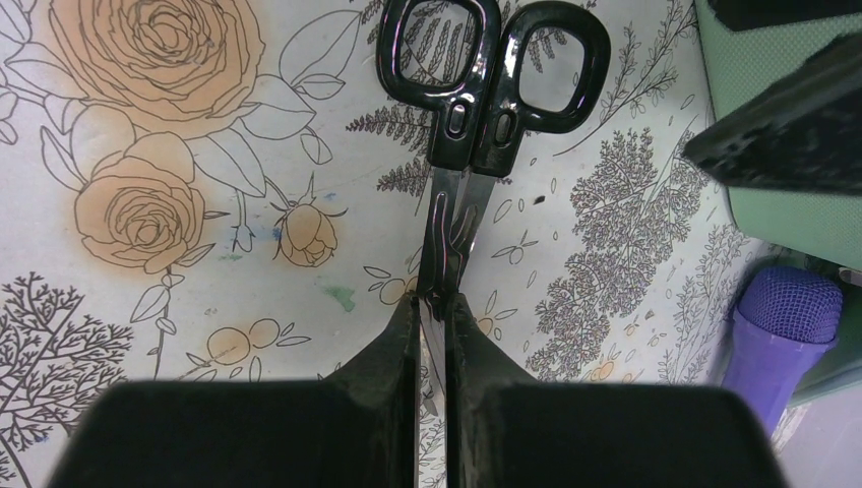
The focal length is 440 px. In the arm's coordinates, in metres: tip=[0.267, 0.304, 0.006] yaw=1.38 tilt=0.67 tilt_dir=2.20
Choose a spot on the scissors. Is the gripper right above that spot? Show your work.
Scissors: pixel (483, 117)
Spot straight below the gripper: (425, 296)
Offset right in the picture ≈ 0.011 m
Offset up in the picture ≈ 0.060 m
Picture right, in the arm's axes = (cos(yaw), sin(yaw)) = (cos(1.38), sin(1.38)) = (0.190, 0.982)
Picture up, in the arm's axes = (-sin(yaw), cos(yaw)) = (-0.982, 0.190)
Move = offset right × picture right + offset up × picture up = 0.011 × (0.190, 0.982) + 0.060 × (-0.982, 0.190) = (-0.057, 0.022) m
Goal = tip + move = (0.267, 0.304) + (-0.057, 0.022) = (0.210, 0.326) m
Length of the move = √((-0.057)² + 0.022²) = 0.061 m
Lined up (within 0.02 m)? 0.061 ≥ 0.02, so no
